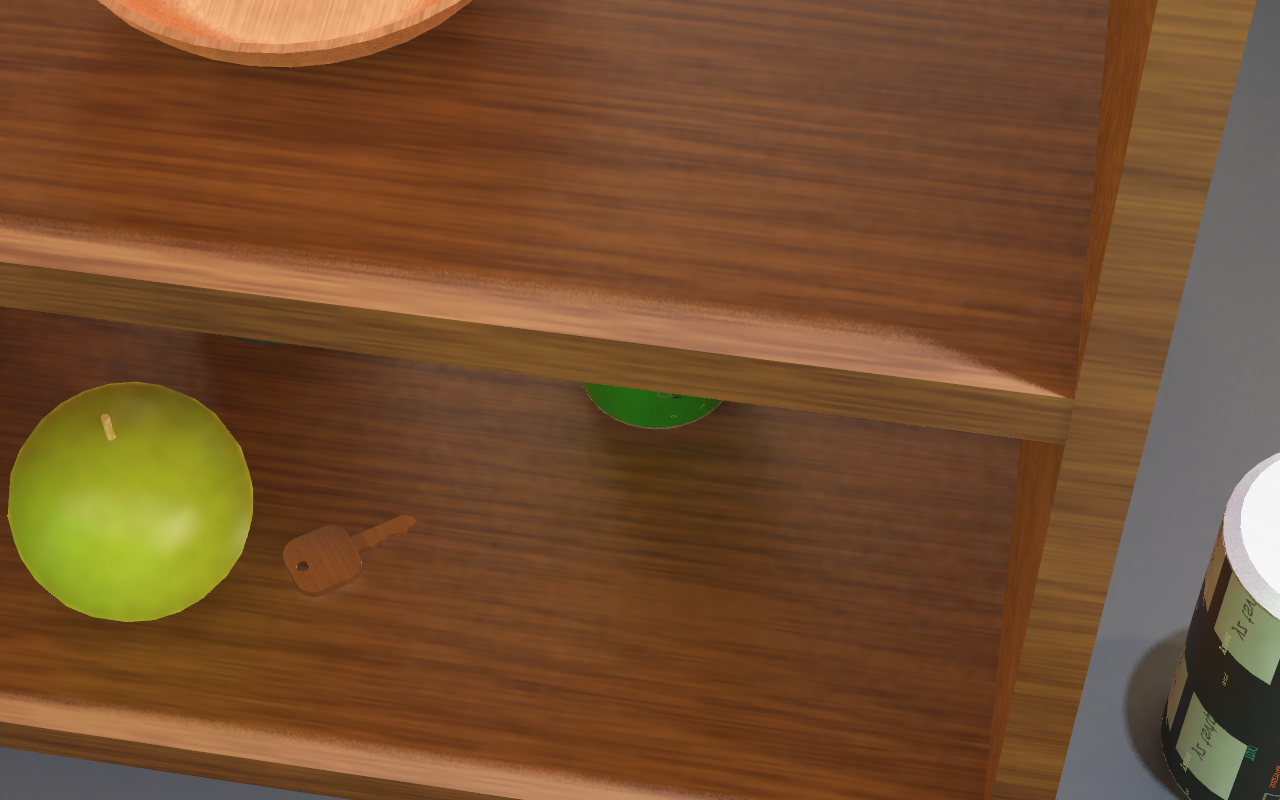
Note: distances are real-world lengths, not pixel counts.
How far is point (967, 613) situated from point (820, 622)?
1.84 inches

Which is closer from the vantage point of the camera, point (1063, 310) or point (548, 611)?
point (1063, 310)

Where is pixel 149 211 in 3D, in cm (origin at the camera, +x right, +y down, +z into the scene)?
(-11.6, -4.5, 59.6)

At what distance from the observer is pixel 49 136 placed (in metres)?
0.611

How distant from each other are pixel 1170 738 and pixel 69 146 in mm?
380

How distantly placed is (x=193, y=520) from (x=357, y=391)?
110 mm

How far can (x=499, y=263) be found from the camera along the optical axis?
58.5 cm

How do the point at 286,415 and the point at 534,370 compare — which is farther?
the point at 286,415

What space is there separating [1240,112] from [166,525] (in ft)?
1.447

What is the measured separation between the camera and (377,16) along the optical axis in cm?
62.8

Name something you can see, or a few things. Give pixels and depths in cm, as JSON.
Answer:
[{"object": "key", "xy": [336, 554], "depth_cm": 81.2}]

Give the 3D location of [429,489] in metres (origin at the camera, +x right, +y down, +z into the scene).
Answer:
(-0.069, 0.030, 0.830)

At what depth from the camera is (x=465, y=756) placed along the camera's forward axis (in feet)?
2.529

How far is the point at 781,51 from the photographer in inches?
24.60

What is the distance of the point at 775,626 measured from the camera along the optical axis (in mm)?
797

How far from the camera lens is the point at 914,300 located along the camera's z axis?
0.577 metres

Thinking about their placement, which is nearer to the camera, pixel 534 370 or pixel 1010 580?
pixel 534 370

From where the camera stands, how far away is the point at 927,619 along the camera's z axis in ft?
2.617
